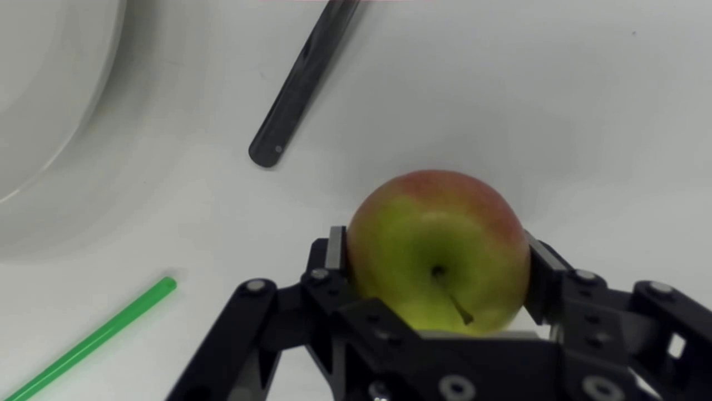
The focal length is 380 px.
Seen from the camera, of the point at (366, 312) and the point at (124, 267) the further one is the point at (124, 267).
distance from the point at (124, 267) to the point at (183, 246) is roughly 3.7 cm
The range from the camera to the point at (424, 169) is 17.9 cm.
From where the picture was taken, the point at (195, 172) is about 19.4 cm away.
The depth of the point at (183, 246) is 20.0 cm.
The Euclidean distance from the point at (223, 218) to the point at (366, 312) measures 12.2 cm.
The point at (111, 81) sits 19.3 cm from the camera.
